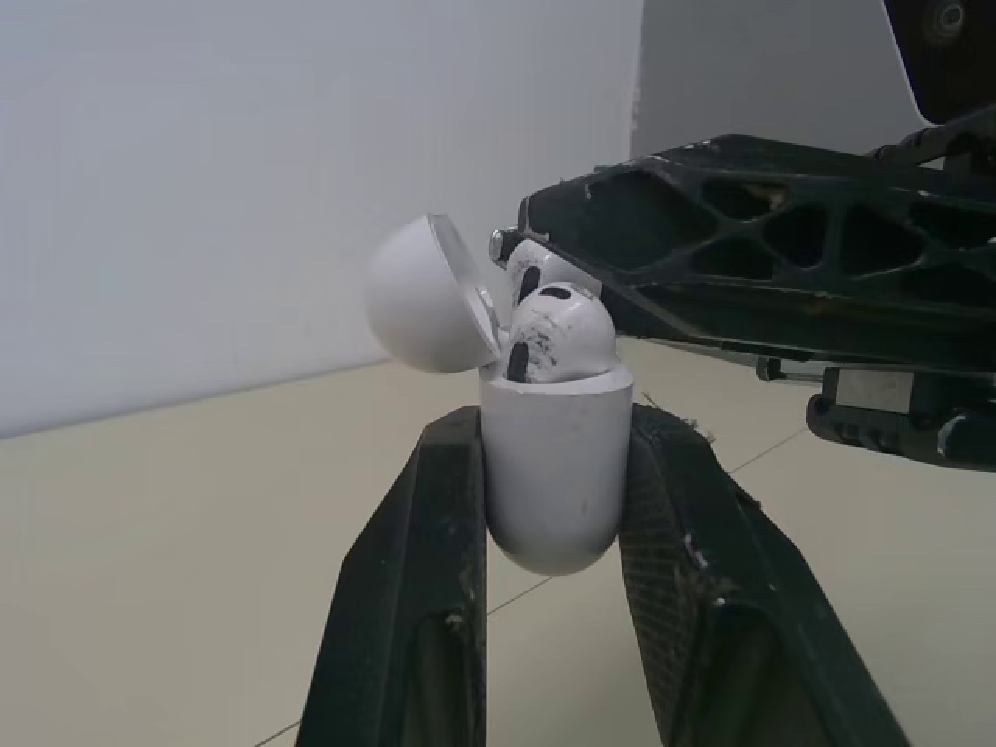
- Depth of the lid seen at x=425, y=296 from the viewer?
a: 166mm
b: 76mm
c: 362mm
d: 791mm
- b: 76mm
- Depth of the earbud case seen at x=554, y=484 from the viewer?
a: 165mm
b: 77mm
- b: 77mm
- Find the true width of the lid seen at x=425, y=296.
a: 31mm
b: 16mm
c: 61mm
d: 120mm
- b: 16mm
